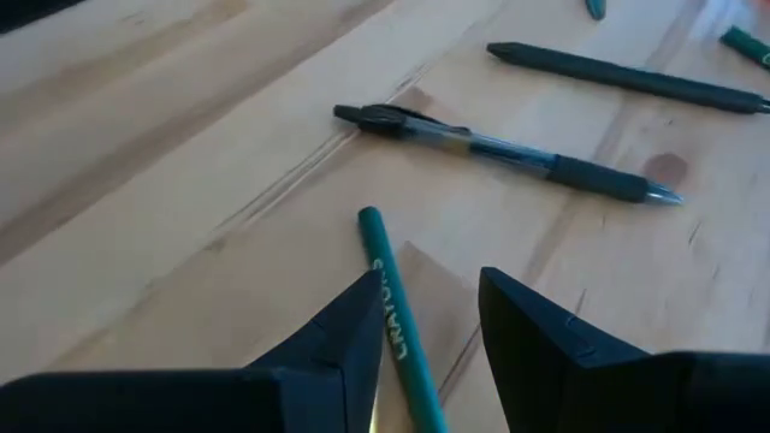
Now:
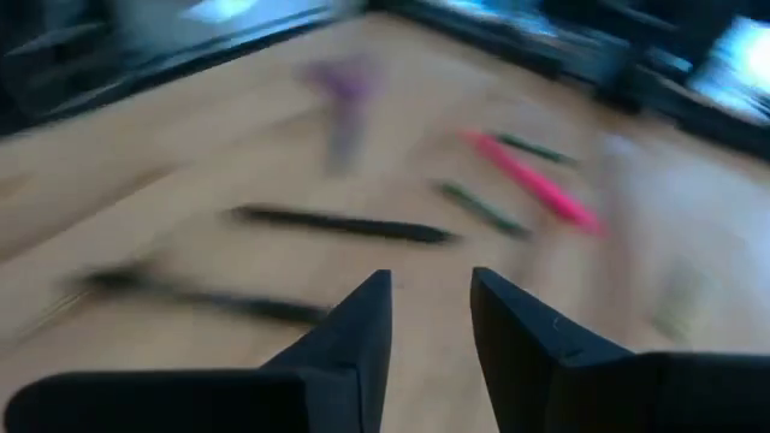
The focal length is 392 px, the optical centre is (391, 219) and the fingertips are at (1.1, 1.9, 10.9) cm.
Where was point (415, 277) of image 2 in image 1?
[713, 145]
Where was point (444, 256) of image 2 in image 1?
[750, 126]
